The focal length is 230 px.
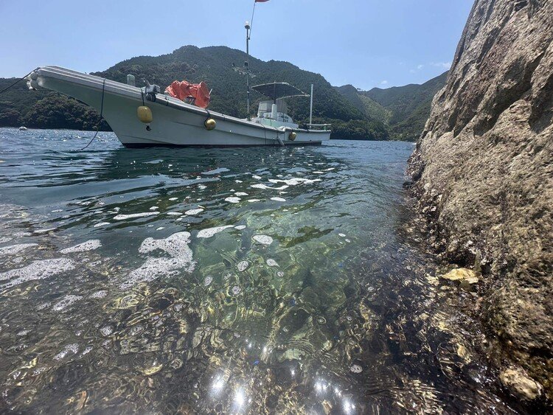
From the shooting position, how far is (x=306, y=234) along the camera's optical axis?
3.69 meters

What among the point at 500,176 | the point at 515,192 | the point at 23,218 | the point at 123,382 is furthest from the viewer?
the point at 23,218

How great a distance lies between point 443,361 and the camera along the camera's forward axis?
1614 millimetres

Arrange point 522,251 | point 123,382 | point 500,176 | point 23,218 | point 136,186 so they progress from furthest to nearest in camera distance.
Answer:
1. point 136,186
2. point 23,218
3. point 500,176
4. point 522,251
5. point 123,382

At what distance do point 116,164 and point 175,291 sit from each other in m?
9.23

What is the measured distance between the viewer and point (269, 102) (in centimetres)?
2638

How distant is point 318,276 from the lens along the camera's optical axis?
2.65 meters

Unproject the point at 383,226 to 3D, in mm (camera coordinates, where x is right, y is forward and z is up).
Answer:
(1897, 4008, -339)

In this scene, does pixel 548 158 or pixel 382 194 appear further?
pixel 382 194

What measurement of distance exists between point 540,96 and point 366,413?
3.49 m

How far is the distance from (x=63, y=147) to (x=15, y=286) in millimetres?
17914

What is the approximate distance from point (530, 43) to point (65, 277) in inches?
252

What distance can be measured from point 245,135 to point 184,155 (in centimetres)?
738

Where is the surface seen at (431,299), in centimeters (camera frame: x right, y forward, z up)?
(152, 222, -90)

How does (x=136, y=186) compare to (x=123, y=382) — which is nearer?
(x=123, y=382)

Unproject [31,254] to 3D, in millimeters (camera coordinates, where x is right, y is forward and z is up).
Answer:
(-3002, 2775, -578)

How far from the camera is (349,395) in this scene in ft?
4.71

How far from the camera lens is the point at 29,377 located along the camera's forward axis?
1450 mm

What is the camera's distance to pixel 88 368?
1.52m

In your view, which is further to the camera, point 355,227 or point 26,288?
point 355,227

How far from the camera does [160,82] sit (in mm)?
73562

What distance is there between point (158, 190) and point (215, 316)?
188 inches

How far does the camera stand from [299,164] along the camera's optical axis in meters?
12.2
